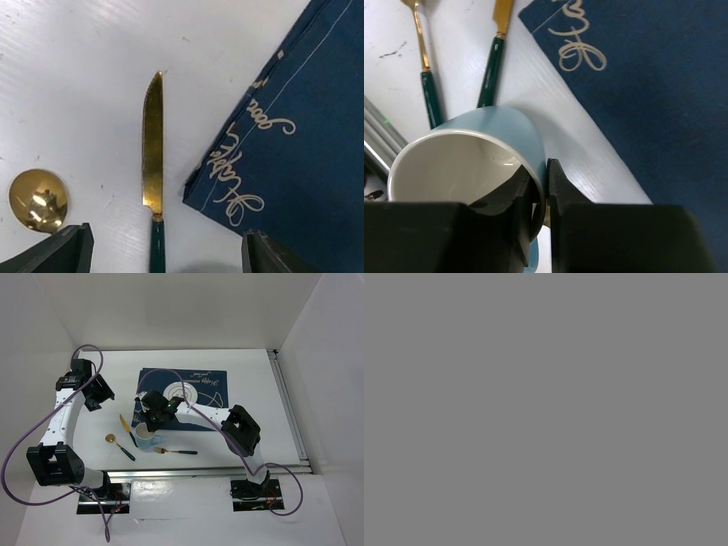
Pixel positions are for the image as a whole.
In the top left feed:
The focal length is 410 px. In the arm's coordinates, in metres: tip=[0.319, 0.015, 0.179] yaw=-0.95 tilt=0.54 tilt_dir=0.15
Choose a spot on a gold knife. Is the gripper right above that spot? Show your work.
Gold knife: at (151, 160)
Where the gripper would land: (112, 126)
Error right in the image: about 0.028 m
Error up in the image: about -0.029 m
Image right, in the arm's axes = (cos(yaw), sin(yaw)) = (cos(-0.95), sin(-0.95)) = (0.582, -0.813)
Image up, in the arm's axes = (-sin(yaw), cos(yaw)) = (0.813, 0.582)
Move = error right * image right + error up * image up = 0.028 * (0.582, -0.813) + (-0.029) * (0.813, 0.582) = (-0.007, -0.040) m
New position = tip + move = (0.319, 0.015) + (-0.007, -0.040) = (0.312, -0.025) m
Length of the move = sqrt((-0.007)^2 + (-0.040)^2) = 0.041 m
Lined up (within 0.02 m)? 0.041 >= 0.02, so no
